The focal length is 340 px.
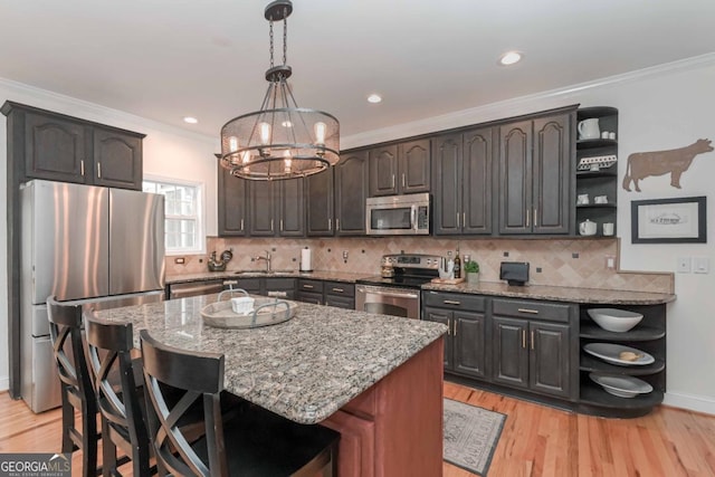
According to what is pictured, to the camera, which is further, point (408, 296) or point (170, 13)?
point (408, 296)

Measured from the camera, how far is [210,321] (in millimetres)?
1702

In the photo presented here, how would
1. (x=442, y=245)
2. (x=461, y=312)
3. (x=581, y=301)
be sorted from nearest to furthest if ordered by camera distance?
(x=581, y=301)
(x=461, y=312)
(x=442, y=245)

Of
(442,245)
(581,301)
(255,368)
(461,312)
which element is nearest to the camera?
(255,368)

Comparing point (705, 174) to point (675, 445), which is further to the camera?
point (705, 174)

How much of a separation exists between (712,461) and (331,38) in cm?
359

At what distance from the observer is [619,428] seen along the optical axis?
246 cm

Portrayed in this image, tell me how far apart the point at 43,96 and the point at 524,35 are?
13.5 ft

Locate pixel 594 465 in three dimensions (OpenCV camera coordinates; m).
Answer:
(1.42, 1.36, 2.05)

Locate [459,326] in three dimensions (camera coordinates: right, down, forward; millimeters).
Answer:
(937, 809, 3145)

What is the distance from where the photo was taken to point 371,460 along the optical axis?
48.1 inches

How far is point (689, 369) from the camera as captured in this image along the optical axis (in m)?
2.70

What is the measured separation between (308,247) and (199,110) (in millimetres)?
2304

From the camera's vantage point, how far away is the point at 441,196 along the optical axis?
11.8 ft

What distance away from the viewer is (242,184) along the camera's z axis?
15.0 feet

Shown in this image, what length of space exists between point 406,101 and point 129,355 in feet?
10.3

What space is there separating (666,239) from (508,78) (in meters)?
1.83

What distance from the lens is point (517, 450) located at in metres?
2.21

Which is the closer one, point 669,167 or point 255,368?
point 255,368

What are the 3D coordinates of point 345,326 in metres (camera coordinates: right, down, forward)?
(-0.06, 0.44, 1.73)

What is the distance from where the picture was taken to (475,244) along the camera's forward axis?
3.73m

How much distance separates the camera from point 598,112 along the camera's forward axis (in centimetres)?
300

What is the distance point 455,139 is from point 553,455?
274 centimetres
